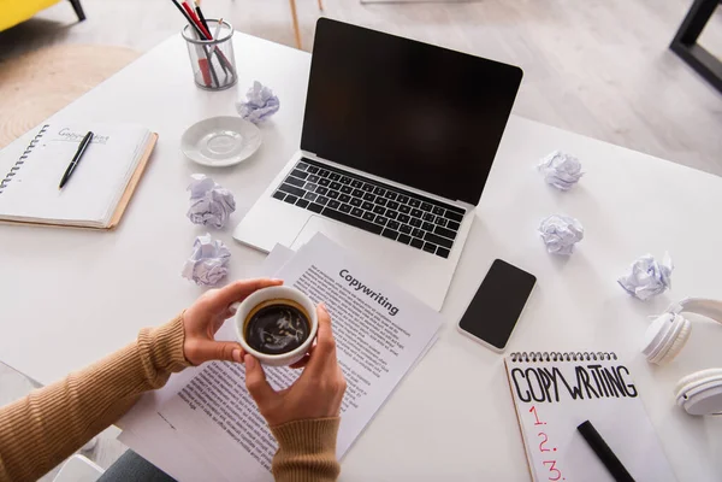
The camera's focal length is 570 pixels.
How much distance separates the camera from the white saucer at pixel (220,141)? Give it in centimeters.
Depth: 86.8 cm.
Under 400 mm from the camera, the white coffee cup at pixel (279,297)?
No.
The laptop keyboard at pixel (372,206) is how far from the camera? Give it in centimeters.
Somewhere near 79.0 cm.
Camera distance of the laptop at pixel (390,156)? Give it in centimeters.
The camera is 80.4 cm from the laptop at pixel (390,156).
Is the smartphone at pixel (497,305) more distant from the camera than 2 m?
No.
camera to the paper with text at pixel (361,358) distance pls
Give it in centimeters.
64.9 cm or so.
